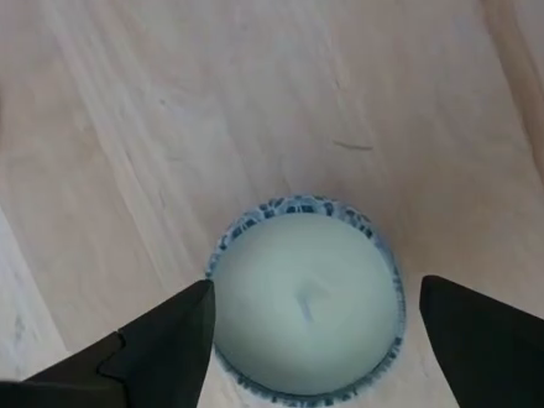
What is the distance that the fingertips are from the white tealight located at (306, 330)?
16 millimetres.

